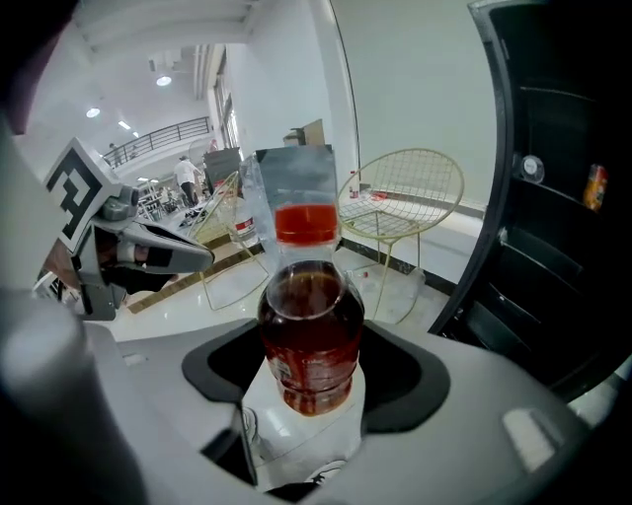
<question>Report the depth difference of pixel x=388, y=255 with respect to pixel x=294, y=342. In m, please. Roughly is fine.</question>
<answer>0.41</answer>
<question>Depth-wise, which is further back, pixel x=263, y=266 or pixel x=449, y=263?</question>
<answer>pixel x=263, y=266</answer>
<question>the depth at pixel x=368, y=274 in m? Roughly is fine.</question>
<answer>0.95</answer>
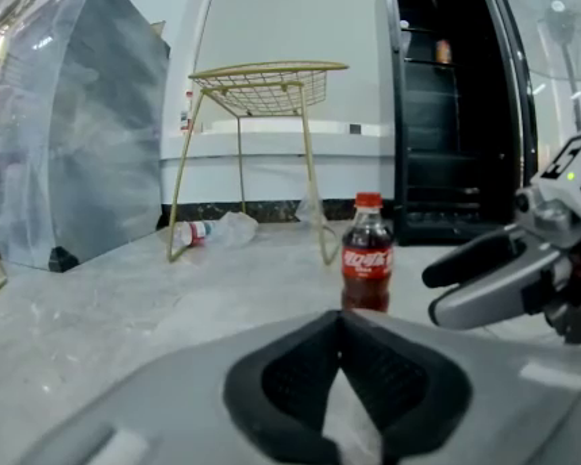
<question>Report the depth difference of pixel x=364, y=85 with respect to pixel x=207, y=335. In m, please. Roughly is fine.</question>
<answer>0.69</answer>
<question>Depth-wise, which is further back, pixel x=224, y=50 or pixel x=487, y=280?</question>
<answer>pixel x=224, y=50</answer>
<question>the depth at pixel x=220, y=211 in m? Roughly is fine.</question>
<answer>0.88</answer>
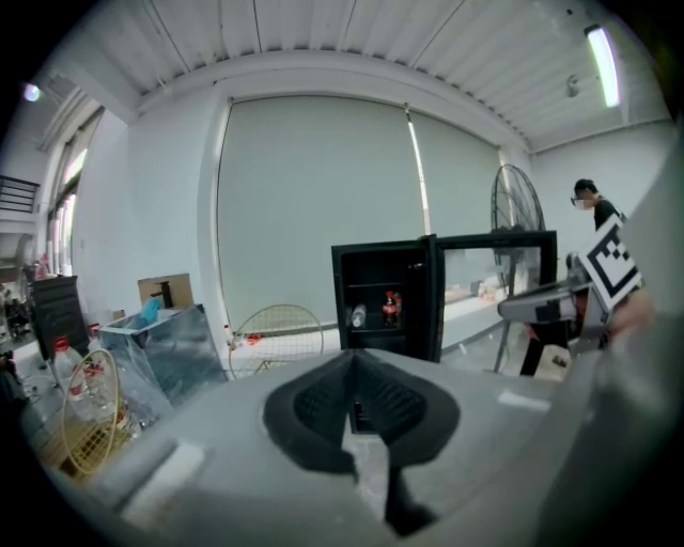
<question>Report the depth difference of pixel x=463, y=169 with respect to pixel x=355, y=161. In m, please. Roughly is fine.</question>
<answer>0.24</answer>
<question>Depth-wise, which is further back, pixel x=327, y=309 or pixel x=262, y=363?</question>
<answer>pixel x=327, y=309</answer>
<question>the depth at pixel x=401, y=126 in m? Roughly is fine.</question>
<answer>1.26</answer>
